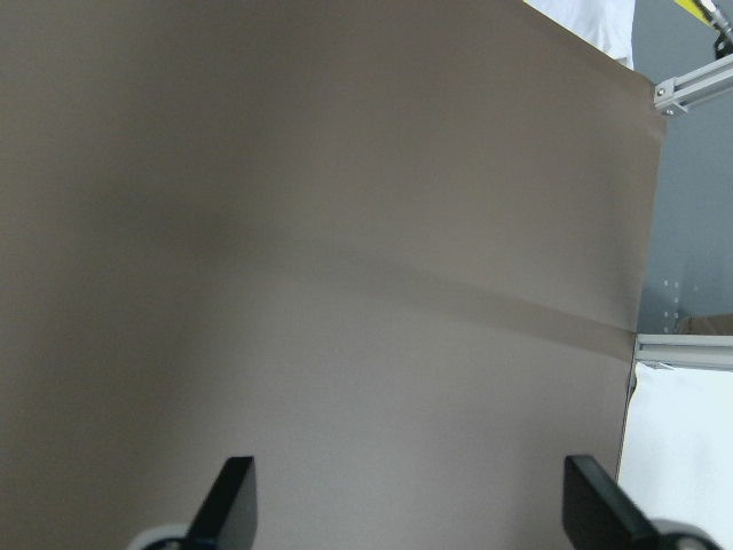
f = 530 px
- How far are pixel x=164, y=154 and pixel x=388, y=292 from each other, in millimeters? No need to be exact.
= 207
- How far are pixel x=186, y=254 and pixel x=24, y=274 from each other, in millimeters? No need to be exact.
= 101
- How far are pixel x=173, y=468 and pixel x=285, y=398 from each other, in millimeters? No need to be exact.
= 91
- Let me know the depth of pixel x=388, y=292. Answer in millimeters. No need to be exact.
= 454
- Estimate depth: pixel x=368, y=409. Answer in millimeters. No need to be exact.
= 436
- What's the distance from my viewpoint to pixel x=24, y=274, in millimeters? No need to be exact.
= 340
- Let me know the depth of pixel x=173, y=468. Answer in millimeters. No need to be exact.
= 368
